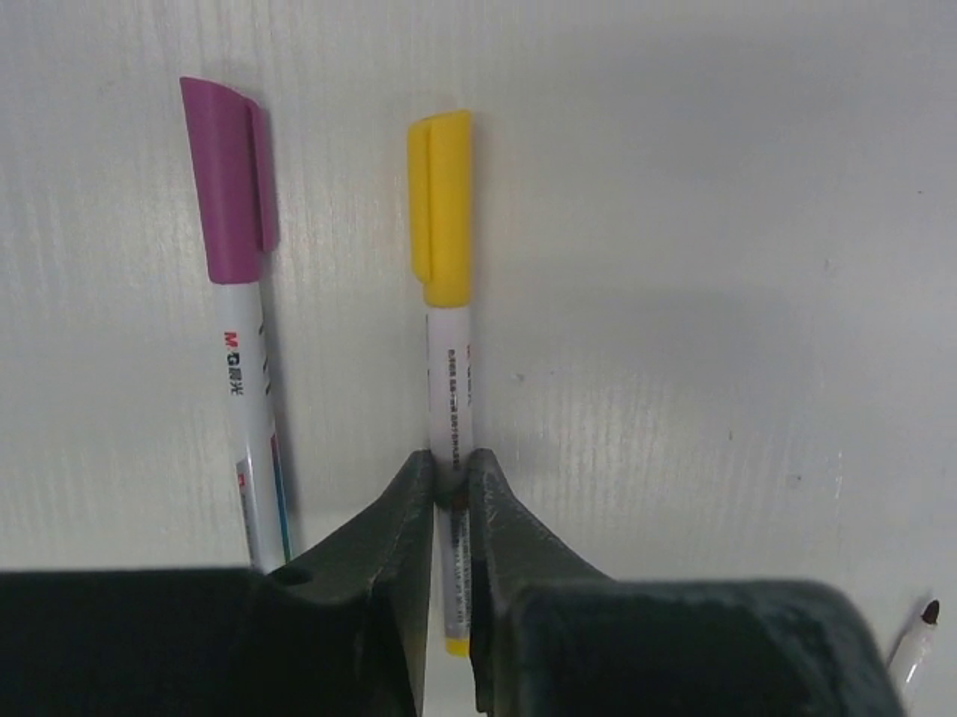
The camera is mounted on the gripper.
How should I move, left or right, to get my gripper in line with the magenta cap at (x=225, y=120)?
[A] left
[B] right
A
How far are the gripper fingertips from the yellow cap at (x=440, y=141)?
[A] 0.322m
[B] 0.157m
[C] 0.662m
[D] 0.076m
D
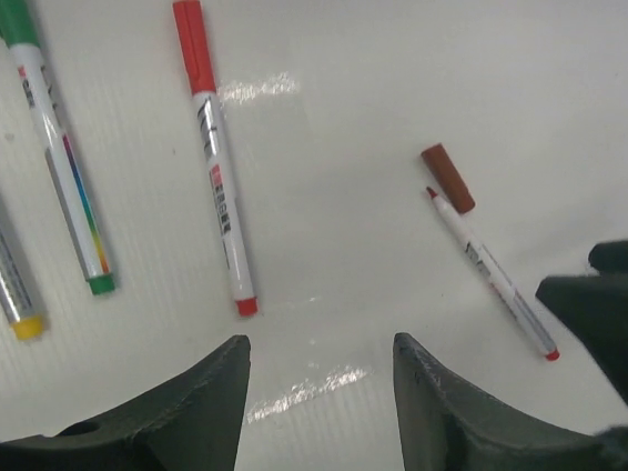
How should I move, left or right, to get my gripper in line with the red cap at (x=188, y=17)?
[A] right
[B] left
B
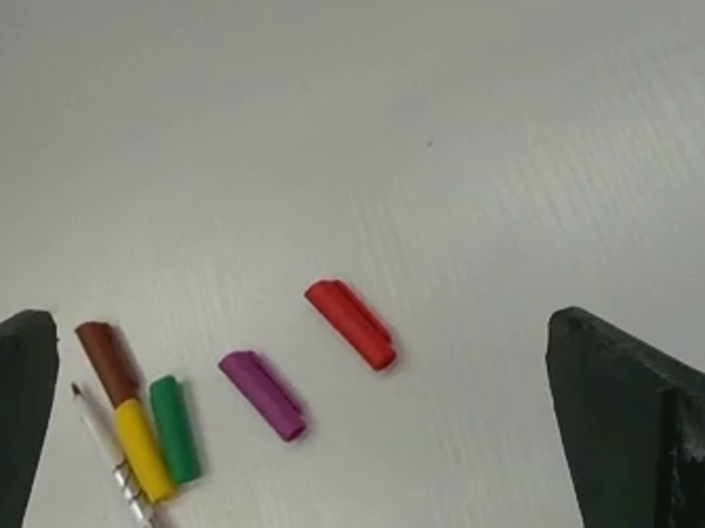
How should I move, left or right, to get my gripper in line with the magenta cap at (x=243, y=367)?
[A] left
[B] right
A
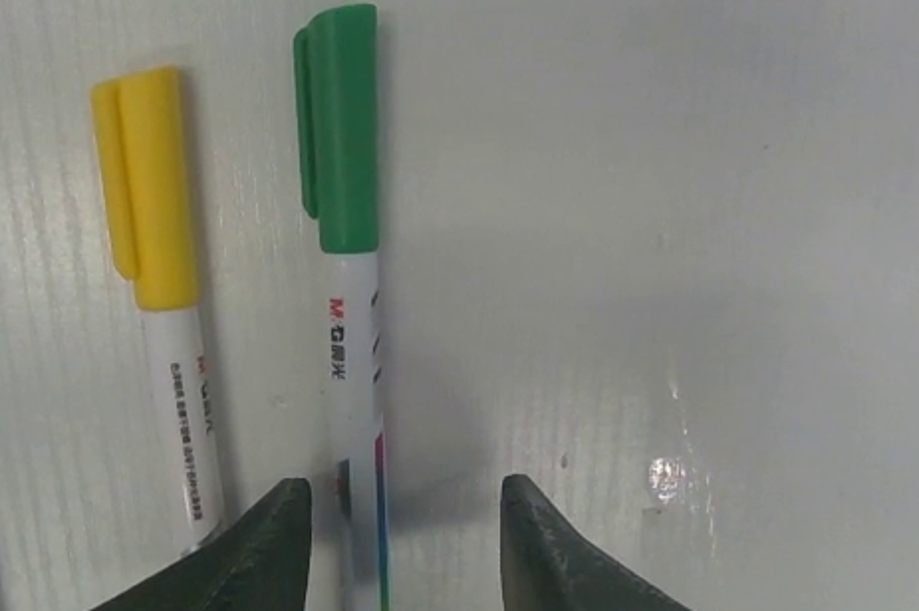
How should I move, left or right, to get my gripper in line with the pen at (x=334, y=48)?
[A] left
[B] right
A
